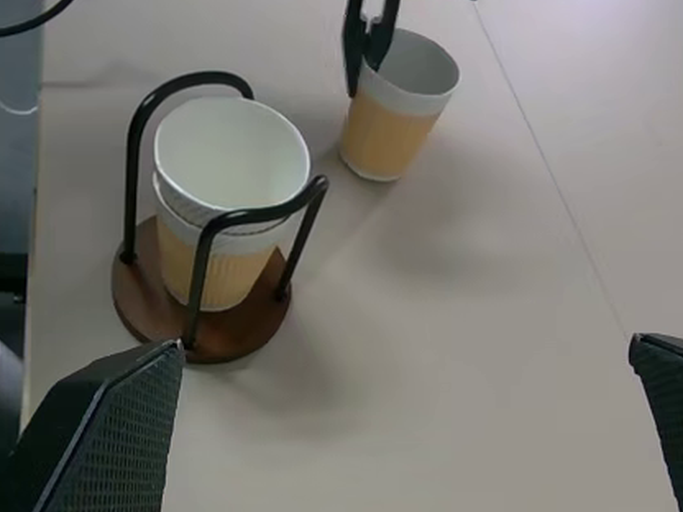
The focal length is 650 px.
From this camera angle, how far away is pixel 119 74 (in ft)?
1.455

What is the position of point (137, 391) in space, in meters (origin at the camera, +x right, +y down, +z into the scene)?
(-0.026, 0.018, 0.083)

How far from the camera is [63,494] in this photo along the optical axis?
6.3cm

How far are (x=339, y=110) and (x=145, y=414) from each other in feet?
1.397

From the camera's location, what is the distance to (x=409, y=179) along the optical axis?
1.553 feet

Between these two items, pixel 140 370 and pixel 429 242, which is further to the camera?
pixel 429 242

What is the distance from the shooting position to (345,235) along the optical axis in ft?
1.398

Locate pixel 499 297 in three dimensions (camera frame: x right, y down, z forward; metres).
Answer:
(0.107, 0.029, 0.439)

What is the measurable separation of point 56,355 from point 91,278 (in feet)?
0.158

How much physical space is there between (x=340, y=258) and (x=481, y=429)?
13.5 centimetres

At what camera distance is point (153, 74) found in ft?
1.487

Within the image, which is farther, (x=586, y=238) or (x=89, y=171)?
(x=586, y=238)

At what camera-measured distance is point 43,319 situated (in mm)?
335

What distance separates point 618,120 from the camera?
601 millimetres

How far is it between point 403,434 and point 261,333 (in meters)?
0.097

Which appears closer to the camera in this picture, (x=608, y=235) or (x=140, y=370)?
(x=140, y=370)

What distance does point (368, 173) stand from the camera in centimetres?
45.4

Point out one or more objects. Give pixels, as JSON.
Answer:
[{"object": "holder", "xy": [207, 314]}]
